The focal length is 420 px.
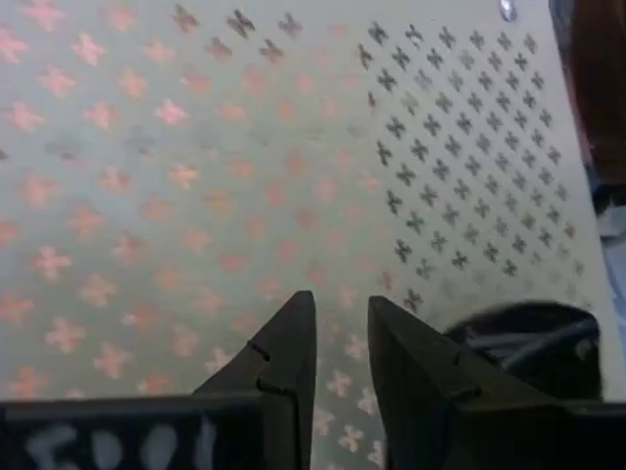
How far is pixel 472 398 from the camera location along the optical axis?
0.06 m

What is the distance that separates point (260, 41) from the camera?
0.387ft

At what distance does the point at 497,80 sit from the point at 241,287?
13.0 cm

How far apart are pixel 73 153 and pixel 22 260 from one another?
0.03 meters

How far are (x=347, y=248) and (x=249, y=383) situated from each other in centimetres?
6.6

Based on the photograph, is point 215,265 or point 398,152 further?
point 398,152

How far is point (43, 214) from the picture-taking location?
0.09 meters

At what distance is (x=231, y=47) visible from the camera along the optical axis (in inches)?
4.47

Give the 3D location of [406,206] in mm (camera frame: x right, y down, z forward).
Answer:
(30, -9, 135)

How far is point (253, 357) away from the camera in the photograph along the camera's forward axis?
71 millimetres

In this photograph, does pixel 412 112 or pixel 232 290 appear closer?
pixel 232 290

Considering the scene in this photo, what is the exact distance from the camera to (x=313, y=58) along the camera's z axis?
0.13 m

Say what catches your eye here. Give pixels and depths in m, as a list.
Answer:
- black dish [528, 342]: 0.126 m

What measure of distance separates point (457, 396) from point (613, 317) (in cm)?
16.4

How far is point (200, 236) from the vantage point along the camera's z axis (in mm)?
103

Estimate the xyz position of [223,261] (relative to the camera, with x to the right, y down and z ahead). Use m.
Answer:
(-0.022, 0.007, 0.105)

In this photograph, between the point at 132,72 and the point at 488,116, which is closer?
the point at 132,72

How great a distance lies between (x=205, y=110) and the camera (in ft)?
0.35
